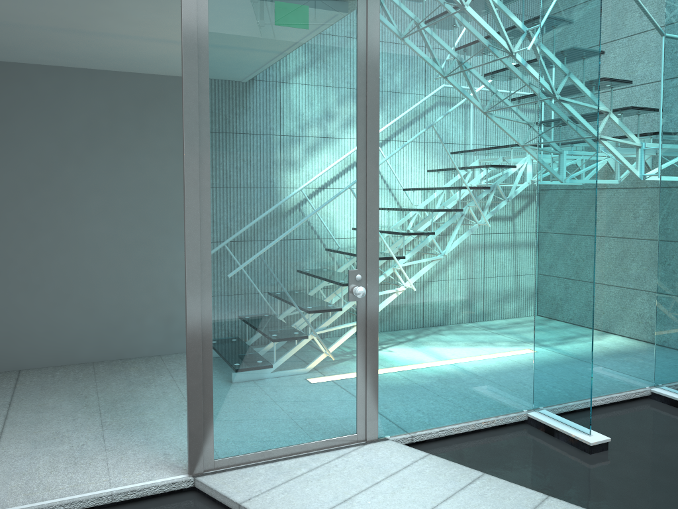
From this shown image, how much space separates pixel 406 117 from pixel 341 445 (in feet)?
5.02

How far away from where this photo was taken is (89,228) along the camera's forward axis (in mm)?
4004

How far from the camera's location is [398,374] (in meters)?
2.77

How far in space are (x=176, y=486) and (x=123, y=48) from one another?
243cm

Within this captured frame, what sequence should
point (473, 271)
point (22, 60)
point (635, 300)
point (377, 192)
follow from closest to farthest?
1. point (377, 192)
2. point (473, 271)
3. point (635, 300)
4. point (22, 60)

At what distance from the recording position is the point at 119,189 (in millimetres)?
4073

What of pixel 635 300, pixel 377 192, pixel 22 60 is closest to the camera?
pixel 377 192

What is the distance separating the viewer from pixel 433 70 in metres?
2.76

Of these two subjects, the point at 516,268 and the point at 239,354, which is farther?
the point at 516,268

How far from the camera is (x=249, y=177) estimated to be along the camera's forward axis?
7.95 ft

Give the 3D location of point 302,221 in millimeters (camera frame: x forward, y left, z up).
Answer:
(2531, 159, 54)

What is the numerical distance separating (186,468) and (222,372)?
0.44 m

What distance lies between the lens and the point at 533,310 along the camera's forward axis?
3095 mm

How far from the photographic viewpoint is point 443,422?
2892mm

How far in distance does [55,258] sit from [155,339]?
88 cm

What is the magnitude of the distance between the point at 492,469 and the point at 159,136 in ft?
10.0

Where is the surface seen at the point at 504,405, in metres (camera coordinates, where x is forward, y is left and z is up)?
(3.05, -0.86, -0.89)

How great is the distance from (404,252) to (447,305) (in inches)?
14.4

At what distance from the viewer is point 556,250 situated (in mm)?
2949

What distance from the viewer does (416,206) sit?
2764mm

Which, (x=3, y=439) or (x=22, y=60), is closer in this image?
(x=3, y=439)

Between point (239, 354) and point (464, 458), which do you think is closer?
point (239, 354)

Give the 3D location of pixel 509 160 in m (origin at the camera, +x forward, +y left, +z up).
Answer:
(2.98, -0.87, 0.38)
